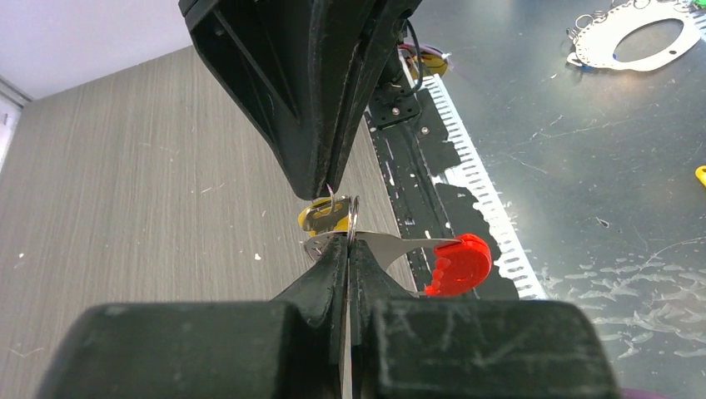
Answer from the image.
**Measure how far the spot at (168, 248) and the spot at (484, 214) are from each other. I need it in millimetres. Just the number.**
441

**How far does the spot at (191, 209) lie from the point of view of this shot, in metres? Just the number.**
0.545

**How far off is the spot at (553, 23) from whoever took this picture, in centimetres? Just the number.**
55.2

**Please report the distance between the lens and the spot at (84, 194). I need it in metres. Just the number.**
0.612

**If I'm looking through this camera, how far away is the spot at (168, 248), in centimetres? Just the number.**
52.2

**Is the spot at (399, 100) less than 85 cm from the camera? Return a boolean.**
True

